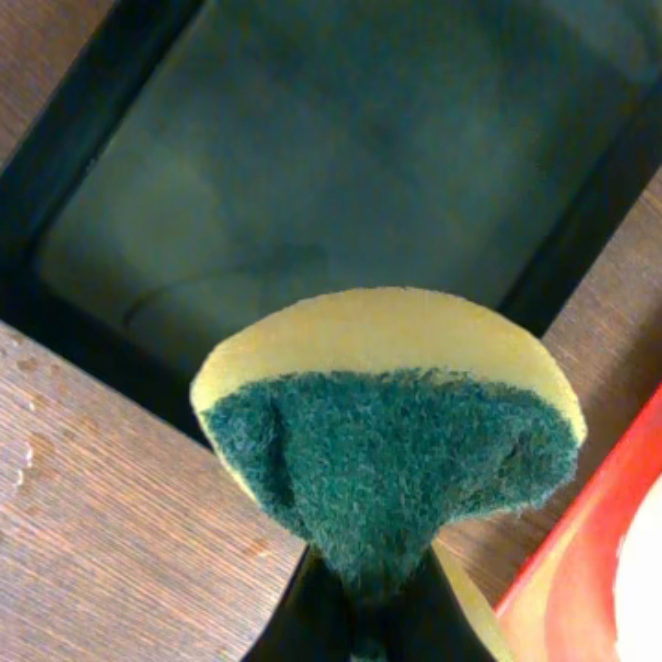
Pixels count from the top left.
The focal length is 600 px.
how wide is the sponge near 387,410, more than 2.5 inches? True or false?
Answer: False.
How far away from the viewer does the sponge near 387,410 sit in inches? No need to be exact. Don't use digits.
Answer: Three inches.
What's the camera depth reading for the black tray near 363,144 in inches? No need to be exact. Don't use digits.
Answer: Ten inches.
